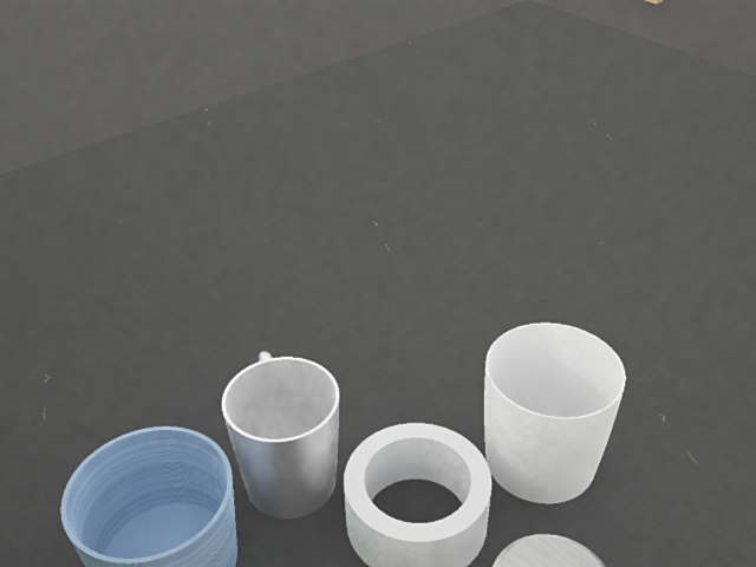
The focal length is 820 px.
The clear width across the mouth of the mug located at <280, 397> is 7.9 centimeters.
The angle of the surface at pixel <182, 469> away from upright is 4°.
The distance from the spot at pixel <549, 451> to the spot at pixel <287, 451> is 18.3 centimeters.
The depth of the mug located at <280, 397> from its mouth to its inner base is 9.0 centimeters.
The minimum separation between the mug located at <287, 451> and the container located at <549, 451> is 10.7 centimeters.
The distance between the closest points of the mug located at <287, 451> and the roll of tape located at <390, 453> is 1.2 centimeters.
